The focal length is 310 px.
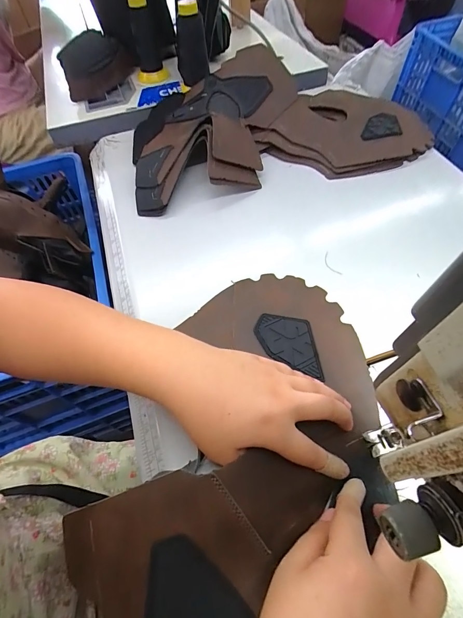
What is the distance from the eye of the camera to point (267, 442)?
0.23m

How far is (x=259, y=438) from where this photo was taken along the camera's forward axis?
22.5 cm

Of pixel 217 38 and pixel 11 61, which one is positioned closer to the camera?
pixel 217 38

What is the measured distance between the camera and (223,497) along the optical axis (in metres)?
0.23

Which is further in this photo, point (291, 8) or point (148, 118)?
point (291, 8)

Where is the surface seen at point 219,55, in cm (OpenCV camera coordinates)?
(-2.5, -51.6, 63.5)

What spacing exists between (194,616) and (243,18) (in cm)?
102.8

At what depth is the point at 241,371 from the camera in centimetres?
23.9

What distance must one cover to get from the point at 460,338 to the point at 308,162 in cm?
42.7

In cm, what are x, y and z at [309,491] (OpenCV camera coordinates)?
(6.2, 14.5, 24.7)

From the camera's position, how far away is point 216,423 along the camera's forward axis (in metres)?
0.22

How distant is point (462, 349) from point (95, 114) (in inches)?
25.60

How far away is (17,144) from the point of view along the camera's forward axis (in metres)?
0.83

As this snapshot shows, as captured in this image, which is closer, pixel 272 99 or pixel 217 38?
pixel 272 99

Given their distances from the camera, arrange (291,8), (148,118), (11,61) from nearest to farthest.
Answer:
(148,118) → (11,61) → (291,8)

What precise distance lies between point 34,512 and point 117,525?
19.4cm

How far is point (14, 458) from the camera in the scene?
0.41 m

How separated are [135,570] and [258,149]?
1.693 ft

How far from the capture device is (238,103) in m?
0.49

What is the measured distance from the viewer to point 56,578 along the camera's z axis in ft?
1.02

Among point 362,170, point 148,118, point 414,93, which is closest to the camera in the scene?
point 362,170

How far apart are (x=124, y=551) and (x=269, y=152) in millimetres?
506

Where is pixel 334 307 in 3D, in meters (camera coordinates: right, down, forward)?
(0.113, -0.002, 0.340)
